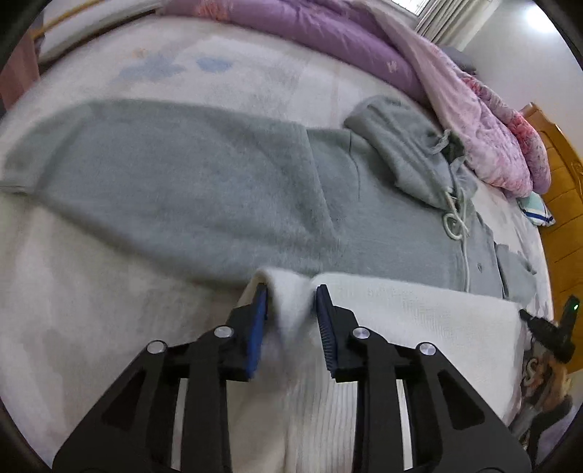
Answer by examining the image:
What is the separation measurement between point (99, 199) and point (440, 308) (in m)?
0.30

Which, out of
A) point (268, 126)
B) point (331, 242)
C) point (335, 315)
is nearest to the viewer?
point (335, 315)

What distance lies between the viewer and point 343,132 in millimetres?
242

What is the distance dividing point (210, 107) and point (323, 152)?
131 mm

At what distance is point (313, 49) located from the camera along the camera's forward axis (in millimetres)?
408

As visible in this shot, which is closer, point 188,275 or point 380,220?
point 188,275

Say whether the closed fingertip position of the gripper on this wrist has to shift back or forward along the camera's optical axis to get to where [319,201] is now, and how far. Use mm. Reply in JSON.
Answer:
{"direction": "forward", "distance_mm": 59}

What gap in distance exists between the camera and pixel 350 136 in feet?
0.80

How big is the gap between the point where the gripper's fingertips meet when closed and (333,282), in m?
0.03

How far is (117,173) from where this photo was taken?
142 mm

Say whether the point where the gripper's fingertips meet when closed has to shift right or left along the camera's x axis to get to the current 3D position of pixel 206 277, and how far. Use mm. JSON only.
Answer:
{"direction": "left", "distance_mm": 57}

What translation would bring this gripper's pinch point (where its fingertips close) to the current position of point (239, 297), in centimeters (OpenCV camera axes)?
(-3.5, 0.9, 1.6)

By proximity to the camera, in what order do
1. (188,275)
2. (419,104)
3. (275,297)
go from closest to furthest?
1. (275,297)
2. (188,275)
3. (419,104)

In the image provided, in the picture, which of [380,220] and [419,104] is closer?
[380,220]

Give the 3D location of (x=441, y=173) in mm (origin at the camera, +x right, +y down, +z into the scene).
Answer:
(245, -99, 297)

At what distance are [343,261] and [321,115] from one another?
0.20 m

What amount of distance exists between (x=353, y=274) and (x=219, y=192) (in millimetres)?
124

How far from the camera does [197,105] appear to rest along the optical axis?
0.649 feet

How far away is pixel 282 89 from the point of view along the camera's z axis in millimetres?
270

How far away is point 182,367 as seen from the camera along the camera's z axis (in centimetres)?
6.2

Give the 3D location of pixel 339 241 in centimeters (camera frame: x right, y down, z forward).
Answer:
(4.0, 0.7, 18.2)

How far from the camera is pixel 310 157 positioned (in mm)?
208

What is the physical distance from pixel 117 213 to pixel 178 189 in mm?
53

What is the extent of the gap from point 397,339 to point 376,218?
0.12 m

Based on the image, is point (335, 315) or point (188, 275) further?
point (188, 275)

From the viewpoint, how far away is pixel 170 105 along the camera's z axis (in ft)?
0.62

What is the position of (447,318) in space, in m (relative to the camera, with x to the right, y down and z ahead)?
(0.145, 0.079, 0.160)
